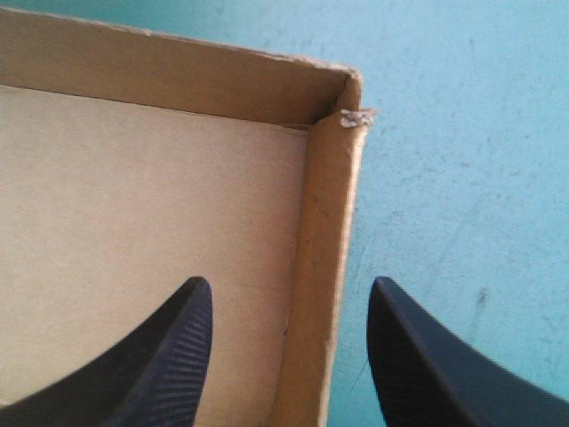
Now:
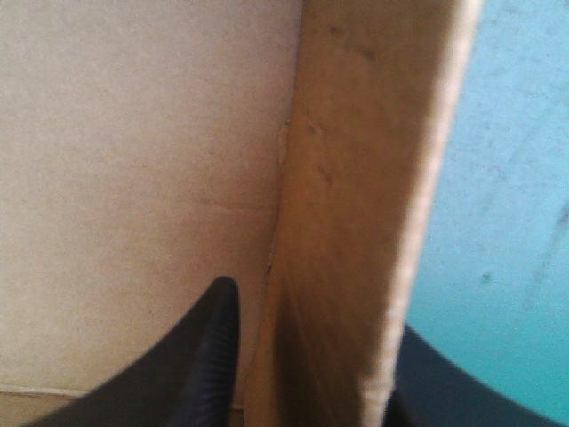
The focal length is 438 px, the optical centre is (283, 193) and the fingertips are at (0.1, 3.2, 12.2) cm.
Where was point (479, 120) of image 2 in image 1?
[416, 234]
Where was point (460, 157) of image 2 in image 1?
[406, 257]
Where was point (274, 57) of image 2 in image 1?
[288, 197]
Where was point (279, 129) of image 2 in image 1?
[292, 239]
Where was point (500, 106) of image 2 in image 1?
[429, 225]
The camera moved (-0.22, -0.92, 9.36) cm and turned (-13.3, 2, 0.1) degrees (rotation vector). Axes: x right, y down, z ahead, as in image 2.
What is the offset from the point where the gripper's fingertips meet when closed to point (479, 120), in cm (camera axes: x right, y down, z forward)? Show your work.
In image 1: (416, 234)
Lens distortion: small
Without the rotation = (416, 234) rotated by (13.3, -2, -0.1) degrees = (400, 132)
Shift in x = 400 − 479 = -79 px
Pixels from centre = 400 − 283 = 117 px
Depth = (focal length × move right − pixels from centre × move ahead) ÷ shift = (438 × (-0.22) − 117 × 9.36) ÷ (-79) = (-96.36 − 1095.12) ÷ (-79) = -1191.48 ÷ (-79) = 15.1 cm
Right of the camera = (x − centre x) × depth ÷ focal length = (479 − 283) × 15.1 ÷ 438 = 6.8 cm
Down from the camera = (y − centre y) × depth ÷ focal length = (120 − 193) × 15.1 ÷ 438 = -2.5 cm
From the fingertips = (right, down, depth) − fingertips = (6.8, -2.5, 15.1) − (0.1, 3.2, 12.2) = (6.7, -5.7, 2.9) cm
Is that point where the fingertips would close? no
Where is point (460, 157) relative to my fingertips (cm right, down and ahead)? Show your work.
In image 1: (406, 257)
Lens distortion: small
Without the rotation = (406, 257) rotated by (13.3, -2, -0.1) degrees = (389, 154)
Shift in x = 389 − 460 = -71 px
Pixels from centre = 389 − 283 = 106 px
Depth = (focal length × move right − pixels from centre × move ahead) ÷ shift = (438 × (-0.22) − 106 × 9.36) ÷ (-71) = (-96.36 − 992.16) ÷ (-71) = -1088.52 ÷ (-71) = 15.3 cm
Right of the camera = (x − centre x) × depth ÷ focal length = (460 − 283) × 15.3 ÷ 438 = 6.2 cm
Down from the camera = (y − centre y) × depth ÷ focal length = (157 − 193) × 15.3 ÷ 438 = -1.3 cm
From the fingertips = (right, down, depth) − fingertips = (6.2, -1.3, 15.3) − (0.1, 3.2, 12.2) = (6.1, -4.5, 3.1) cm
Is that point where the fingertips would close? no
